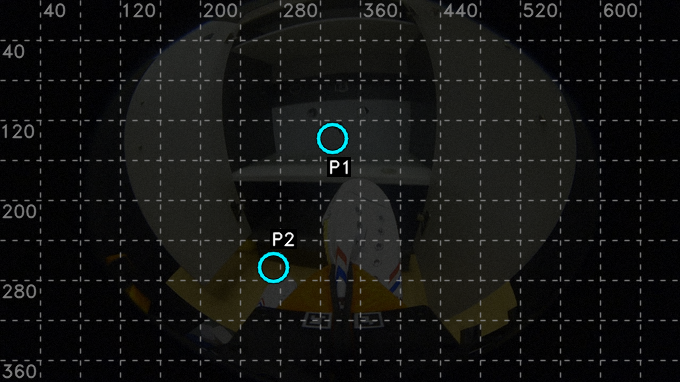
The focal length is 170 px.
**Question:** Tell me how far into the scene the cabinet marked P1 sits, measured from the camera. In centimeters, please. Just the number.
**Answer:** 55.4

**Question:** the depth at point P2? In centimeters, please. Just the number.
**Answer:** 43.4

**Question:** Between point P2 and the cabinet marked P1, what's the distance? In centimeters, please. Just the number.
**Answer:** 51.5

